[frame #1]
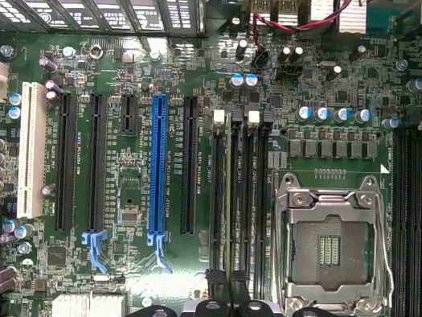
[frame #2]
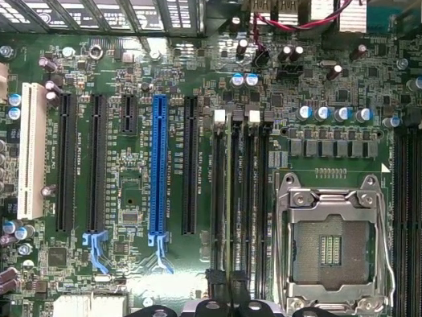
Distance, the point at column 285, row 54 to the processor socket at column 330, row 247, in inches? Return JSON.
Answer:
{"value_in": 5.2}
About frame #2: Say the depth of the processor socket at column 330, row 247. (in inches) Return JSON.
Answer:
{"value_in": 8.3}
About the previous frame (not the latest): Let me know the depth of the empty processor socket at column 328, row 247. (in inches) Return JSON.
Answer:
{"value_in": 8.3}
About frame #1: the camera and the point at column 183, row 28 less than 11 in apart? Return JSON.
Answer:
{"value": true}
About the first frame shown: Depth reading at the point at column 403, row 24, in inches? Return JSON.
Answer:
{"value_in": 8.5}
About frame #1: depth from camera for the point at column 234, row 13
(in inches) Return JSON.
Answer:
{"value_in": 8.3}
